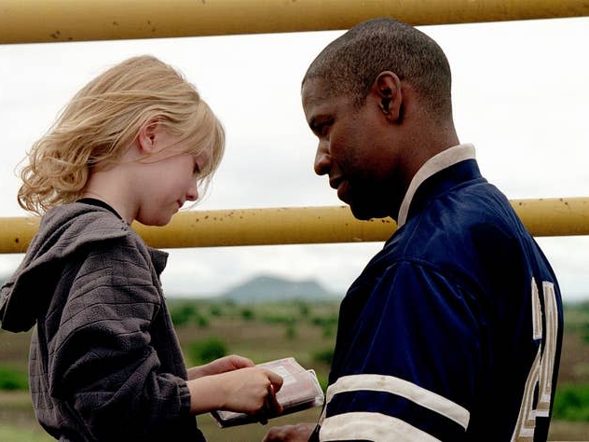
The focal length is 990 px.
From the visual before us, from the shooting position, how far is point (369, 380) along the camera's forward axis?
117 centimetres

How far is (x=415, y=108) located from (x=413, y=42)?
0.11m

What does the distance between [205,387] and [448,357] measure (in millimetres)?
425

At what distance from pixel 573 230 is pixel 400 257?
768 mm

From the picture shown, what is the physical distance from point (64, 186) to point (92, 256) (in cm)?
22

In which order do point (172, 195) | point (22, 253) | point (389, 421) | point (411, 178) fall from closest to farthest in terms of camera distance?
point (389, 421)
point (411, 178)
point (172, 195)
point (22, 253)

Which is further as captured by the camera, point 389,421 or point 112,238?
point 112,238

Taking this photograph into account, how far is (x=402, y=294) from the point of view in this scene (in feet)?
3.88

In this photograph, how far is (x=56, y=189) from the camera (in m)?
1.60

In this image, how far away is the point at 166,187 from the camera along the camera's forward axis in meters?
1.59

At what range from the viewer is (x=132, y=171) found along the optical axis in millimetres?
1580

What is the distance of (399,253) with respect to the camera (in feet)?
4.05

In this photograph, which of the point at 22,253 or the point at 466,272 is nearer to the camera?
the point at 466,272

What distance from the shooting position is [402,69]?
1.38 m

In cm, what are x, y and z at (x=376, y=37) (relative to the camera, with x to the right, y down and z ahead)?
(12, -26, 141)

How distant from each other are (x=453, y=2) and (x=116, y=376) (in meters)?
0.93

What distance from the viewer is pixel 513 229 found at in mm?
1307

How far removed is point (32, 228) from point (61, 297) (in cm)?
51

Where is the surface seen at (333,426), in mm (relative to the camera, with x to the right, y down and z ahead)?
(46, 245, 1187)

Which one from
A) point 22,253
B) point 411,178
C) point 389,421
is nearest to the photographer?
point 389,421

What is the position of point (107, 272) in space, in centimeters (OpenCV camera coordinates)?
(-26, 7, 140)

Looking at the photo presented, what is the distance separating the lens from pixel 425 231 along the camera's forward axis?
1.26 meters

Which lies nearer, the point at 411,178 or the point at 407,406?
the point at 407,406
